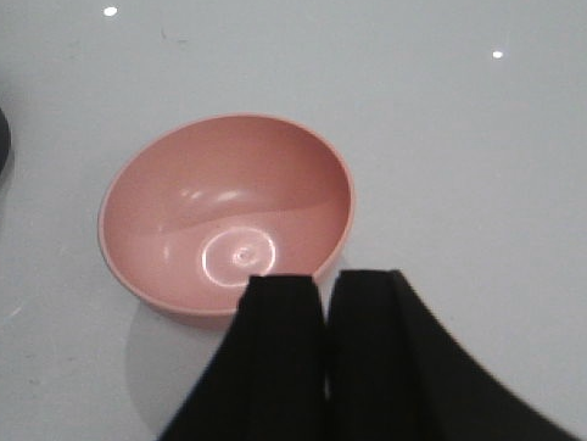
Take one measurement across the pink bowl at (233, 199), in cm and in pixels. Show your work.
Actual size ≈ 13.1 cm
Edge pixels: (106, 260), (344, 164)
Size in the image = √((344 − 106)² + (260 − 164)²) = 257 px
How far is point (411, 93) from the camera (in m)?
0.462
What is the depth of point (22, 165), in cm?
42.6
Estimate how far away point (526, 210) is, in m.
0.381
